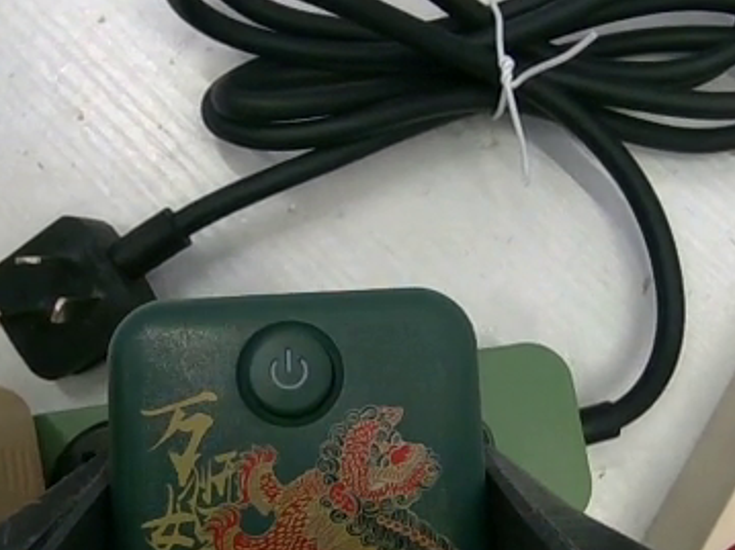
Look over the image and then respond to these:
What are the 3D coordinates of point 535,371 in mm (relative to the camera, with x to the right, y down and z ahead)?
(42, 24, 205)

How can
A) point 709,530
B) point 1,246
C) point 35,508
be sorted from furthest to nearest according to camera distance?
point 1,246, point 709,530, point 35,508

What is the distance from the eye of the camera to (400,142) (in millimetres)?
213

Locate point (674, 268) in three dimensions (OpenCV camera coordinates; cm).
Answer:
(8.0, -0.1, 21.9)

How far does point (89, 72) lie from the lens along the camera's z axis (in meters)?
0.226

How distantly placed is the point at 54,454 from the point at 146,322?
89mm

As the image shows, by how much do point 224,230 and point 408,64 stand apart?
6.5 centimetres

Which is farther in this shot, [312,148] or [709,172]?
[709,172]

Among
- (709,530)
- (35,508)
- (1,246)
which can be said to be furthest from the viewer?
(1,246)

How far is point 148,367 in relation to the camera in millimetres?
118

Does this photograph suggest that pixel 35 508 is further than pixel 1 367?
No

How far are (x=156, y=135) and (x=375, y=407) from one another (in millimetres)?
136

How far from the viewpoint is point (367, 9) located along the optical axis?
20.2 centimetres

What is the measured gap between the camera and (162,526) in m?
0.111

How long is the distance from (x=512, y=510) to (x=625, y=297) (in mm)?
132

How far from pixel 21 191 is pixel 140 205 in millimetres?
33

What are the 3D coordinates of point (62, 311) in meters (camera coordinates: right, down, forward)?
(-0.073, 0.009, 0.189)

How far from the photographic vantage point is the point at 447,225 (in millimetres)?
228

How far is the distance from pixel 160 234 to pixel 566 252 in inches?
4.36

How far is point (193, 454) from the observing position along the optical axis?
114mm

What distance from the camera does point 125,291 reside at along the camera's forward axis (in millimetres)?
196

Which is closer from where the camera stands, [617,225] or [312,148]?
[312,148]

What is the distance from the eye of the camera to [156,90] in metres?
0.227
